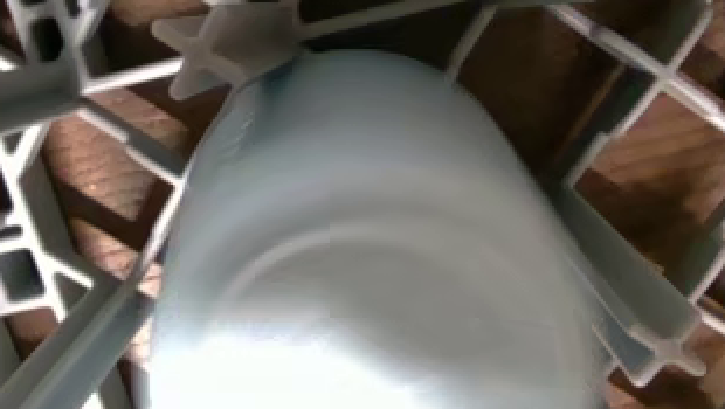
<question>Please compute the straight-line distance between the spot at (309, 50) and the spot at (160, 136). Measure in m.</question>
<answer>0.045</answer>
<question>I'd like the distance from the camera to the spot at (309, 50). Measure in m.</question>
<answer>0.170</answer>
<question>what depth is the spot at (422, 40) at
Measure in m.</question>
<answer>0.176</answer>
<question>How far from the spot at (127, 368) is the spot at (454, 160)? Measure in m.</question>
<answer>0.144</answer>
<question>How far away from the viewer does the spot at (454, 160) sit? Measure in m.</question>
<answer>0.095</answer>
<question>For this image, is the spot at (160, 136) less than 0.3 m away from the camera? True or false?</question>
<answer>true</answer>
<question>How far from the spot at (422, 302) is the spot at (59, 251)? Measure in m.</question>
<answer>0.129</answer>
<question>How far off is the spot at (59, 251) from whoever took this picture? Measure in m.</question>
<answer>0.186</answer>
